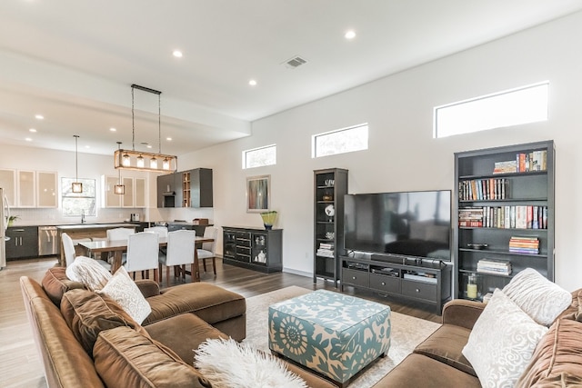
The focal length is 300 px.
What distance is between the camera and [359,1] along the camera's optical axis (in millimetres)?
2959

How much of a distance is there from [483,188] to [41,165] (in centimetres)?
1052

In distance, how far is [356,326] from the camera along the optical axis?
2301mm

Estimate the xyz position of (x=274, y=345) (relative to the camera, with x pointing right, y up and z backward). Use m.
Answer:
(-0.14, -1.31, -2.61)

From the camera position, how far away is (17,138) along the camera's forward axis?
7441mm

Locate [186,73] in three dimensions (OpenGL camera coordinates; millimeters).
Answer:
(-1536, 1784, -4477)

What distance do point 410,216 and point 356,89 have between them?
92.2 inches

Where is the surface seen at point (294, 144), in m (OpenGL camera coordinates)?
(0.06, 0.99, -6.11)

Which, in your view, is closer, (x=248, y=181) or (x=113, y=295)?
(x=113, y=295)

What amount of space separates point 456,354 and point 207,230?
5.16m

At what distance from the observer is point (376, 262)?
4.37 m

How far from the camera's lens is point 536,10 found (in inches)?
124

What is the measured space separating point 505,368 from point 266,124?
238 inches

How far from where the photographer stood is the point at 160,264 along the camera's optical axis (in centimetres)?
524

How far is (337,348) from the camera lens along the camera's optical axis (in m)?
2.18

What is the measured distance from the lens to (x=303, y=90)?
5.20 m

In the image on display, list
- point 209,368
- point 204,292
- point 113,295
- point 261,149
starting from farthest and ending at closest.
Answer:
1. point 261,149
2. point 204,292
3. point 113,295
4. point 209,368

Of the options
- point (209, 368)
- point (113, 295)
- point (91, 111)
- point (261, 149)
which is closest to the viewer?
point (209, 368)

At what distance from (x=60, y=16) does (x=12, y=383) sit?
339cm

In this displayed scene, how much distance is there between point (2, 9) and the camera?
2.98m

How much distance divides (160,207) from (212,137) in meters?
4.28

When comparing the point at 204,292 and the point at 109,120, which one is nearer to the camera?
the point at 204,292

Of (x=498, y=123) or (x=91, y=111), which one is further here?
(x=91, y=111)
